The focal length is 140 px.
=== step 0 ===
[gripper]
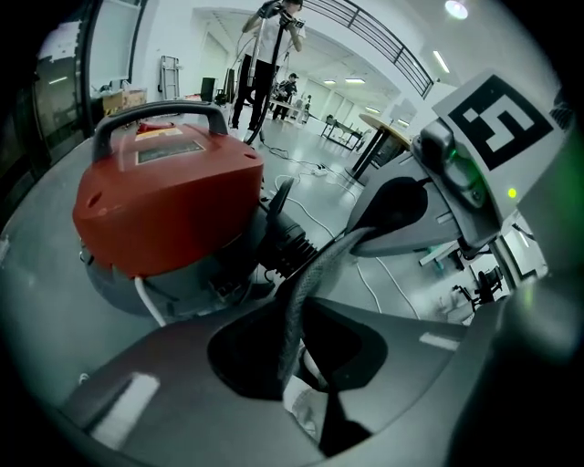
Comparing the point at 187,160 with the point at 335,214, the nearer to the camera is the point at 187,160.
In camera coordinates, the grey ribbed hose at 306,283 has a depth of 102 mm.
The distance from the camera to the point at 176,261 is 82 mm.
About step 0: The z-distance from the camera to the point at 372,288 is 656 mm.
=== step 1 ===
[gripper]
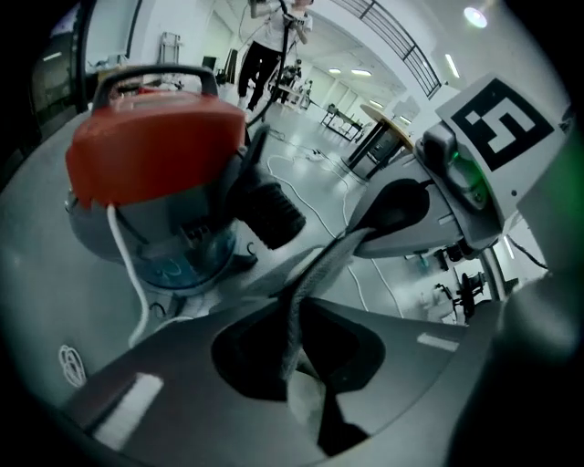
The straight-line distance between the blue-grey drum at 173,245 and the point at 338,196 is 1092 mm.
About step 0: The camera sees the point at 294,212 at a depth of 786 mm.
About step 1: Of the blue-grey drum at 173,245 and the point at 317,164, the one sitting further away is the point at 317,164.
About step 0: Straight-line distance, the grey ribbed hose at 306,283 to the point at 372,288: 746 mm.
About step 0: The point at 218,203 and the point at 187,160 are 43 mm apart.
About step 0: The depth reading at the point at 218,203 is 89 mm.
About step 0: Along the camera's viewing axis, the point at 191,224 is 79 mm out.
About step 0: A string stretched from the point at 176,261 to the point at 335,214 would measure 948 mm.
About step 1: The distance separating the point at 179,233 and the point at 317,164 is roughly 1344 mm.
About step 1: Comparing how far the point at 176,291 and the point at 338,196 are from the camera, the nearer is the point at 176,291.
